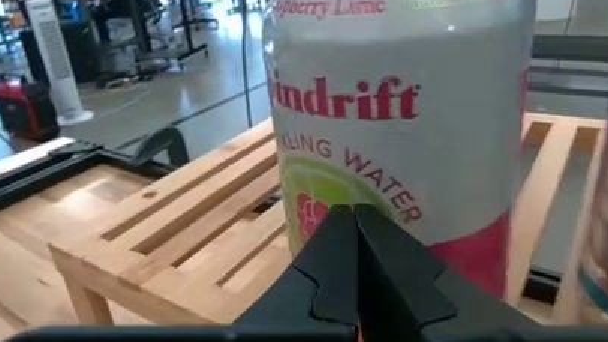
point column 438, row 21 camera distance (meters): 0.094
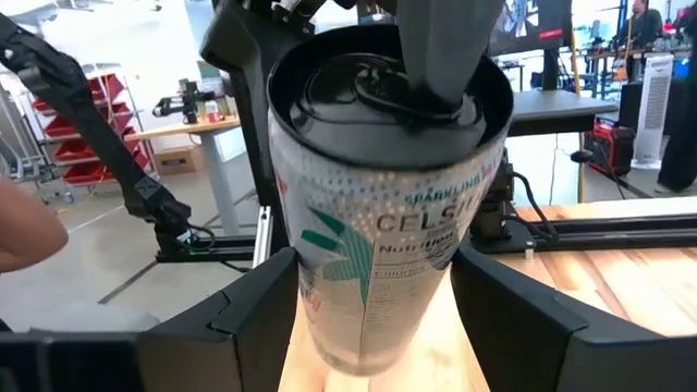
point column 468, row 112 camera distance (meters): 0.078
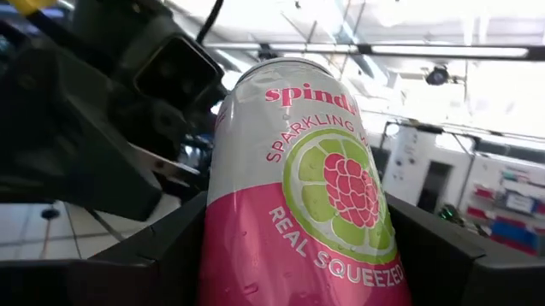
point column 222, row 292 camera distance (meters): 0.068
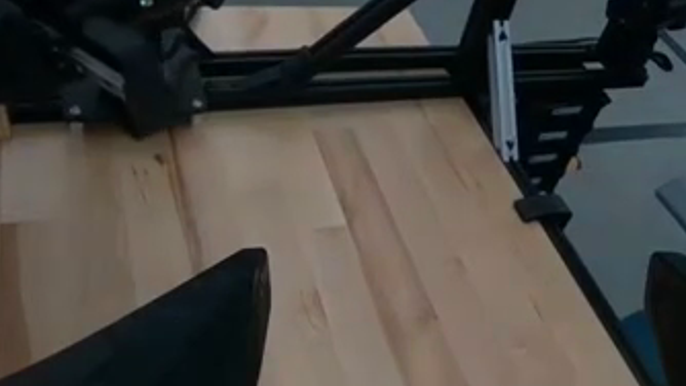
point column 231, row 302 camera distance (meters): 0.088
